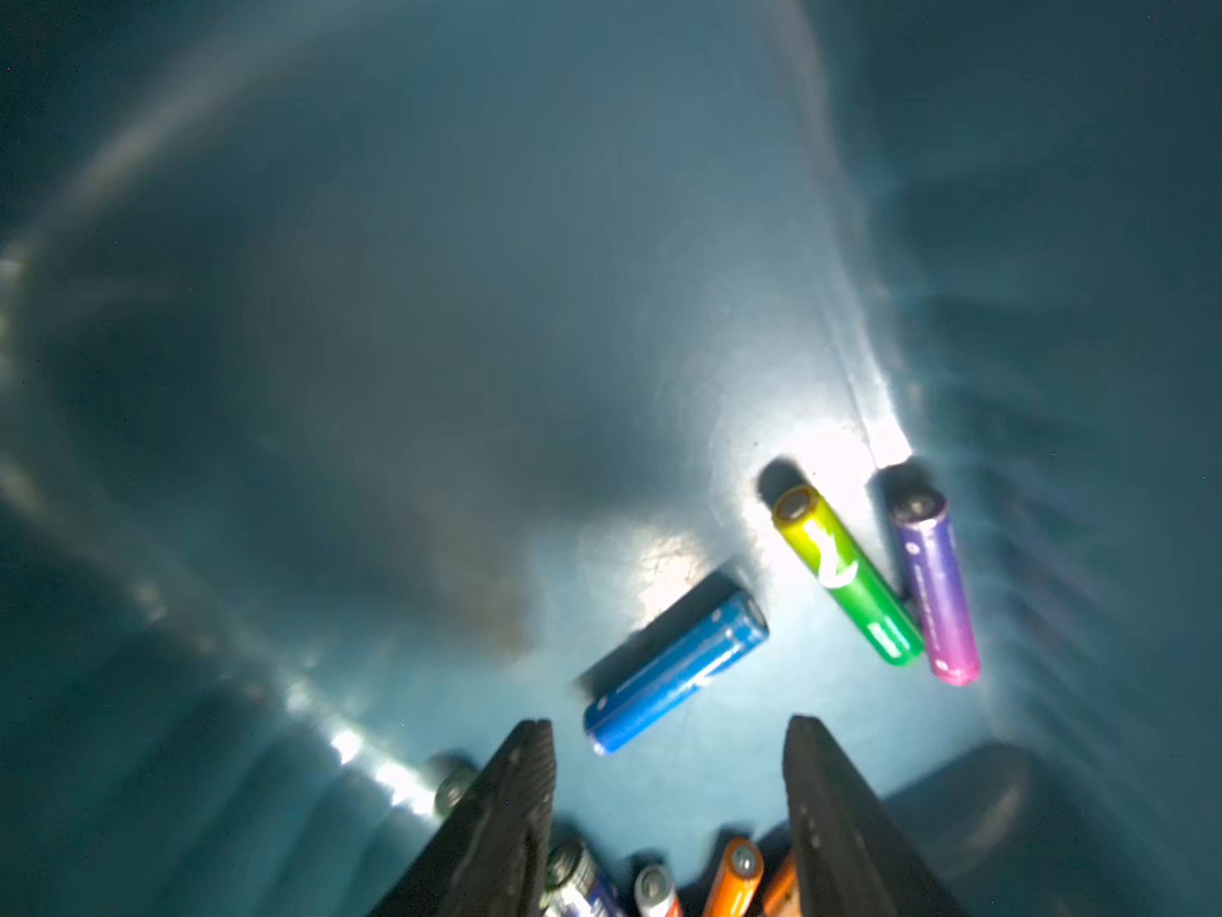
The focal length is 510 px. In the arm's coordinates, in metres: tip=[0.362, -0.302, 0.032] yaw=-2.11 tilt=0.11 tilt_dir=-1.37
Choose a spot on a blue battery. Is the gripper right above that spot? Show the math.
Blue battery: at (730, 632)
Spot straight below the gripper: (672, 692)
Gap right in the picture ≈ 0.011 m
Gap up in the picture ≈ 0.013 m
Picture right, in the arm's axes = (cos(yaw), sin(yaw)) = (cos(-2.11), sin(-2.11)) = (-0.513, -0.858)
Picture up, in the arm's axes = (-sin(yaw), cos(yaw)) = (0.858, -0.513)
Move = gap right × picture right + gap up × picture up = 0.011 × (-0.513, -0.858) + 0.013 × (0.858, -0.513) = (0.006, -0.016) m
Target = tip + move = (0.362, -0.302) + (0.006, -0.016) = (0.368, -0.318) m
Length of the move = √(0.006² + (-0.016)²) = 0.017 m
Lined up (within 0.02 m)? 0.017 < 0.02, so yes
